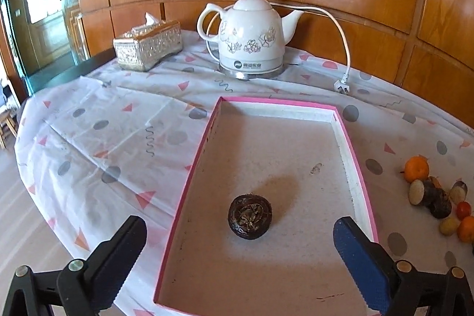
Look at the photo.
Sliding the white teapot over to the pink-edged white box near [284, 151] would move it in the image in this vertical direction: down.
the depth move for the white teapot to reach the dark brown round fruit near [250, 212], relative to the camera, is closer
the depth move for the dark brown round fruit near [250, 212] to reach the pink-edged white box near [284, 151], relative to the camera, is farther
